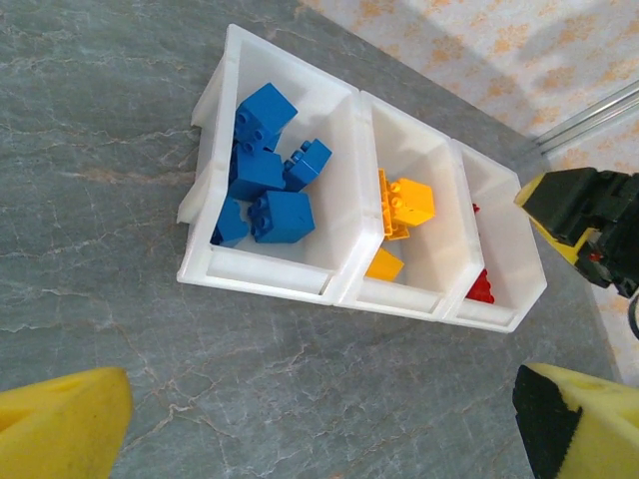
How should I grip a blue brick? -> Pinch it across two opposite flat sides and lift it straight up, clear of the bricks around it.
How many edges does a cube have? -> Twelve edges
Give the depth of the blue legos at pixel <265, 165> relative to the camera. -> 308 mm
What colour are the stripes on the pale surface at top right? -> It has no stripes; it is patterned with orange blotches that look like flowers.
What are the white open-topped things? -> They are plastic storage bins lined up in a row.
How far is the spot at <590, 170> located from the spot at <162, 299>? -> 335 mm
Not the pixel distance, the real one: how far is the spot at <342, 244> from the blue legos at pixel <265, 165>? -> 88 mm
